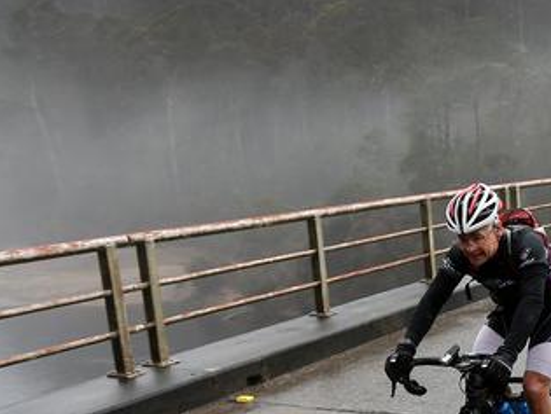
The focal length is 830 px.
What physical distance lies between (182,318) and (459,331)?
3.03m

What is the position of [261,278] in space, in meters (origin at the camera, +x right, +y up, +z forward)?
(-1.00, -5.51, 64.40)

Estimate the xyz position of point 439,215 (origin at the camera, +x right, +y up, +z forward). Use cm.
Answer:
(1294, -72, 6424)

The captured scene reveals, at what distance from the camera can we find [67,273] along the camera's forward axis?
251 ft

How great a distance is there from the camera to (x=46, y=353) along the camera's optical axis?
5.97 metres

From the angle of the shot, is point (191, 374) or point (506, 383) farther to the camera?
point (191, 374)

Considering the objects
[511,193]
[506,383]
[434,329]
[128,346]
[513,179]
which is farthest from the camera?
[513,179]

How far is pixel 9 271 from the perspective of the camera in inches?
3290

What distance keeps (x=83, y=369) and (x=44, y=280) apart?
73.1 ft

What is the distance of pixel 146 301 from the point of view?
669 cm

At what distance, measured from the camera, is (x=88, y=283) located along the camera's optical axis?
71759mm

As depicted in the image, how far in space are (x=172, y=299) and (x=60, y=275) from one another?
51.7 ft

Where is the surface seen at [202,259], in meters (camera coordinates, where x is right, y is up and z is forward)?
(-6.11, -4.42, 71.38)

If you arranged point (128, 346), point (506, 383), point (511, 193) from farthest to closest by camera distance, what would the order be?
1. point (511, 193)
2. point (128, 346)
3. point (506, 383)

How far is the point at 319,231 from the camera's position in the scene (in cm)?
810

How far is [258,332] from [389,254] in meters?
53.8

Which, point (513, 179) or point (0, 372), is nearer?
point (0, 372)

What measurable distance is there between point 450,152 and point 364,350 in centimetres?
7162

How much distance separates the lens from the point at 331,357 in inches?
299

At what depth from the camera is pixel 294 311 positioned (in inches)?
2101

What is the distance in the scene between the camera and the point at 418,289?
9719 millimetres

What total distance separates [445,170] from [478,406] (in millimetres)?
73975

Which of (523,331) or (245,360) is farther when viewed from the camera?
(245,360)
